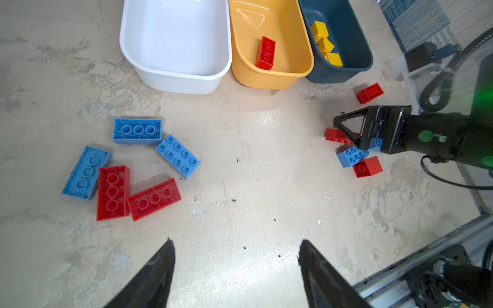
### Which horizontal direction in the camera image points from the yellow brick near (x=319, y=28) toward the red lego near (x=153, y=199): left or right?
left

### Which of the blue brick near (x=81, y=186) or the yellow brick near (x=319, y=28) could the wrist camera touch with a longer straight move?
the yellow brick

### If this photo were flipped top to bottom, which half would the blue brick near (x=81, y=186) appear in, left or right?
left

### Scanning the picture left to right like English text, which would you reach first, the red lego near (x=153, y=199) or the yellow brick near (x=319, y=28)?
the red lego

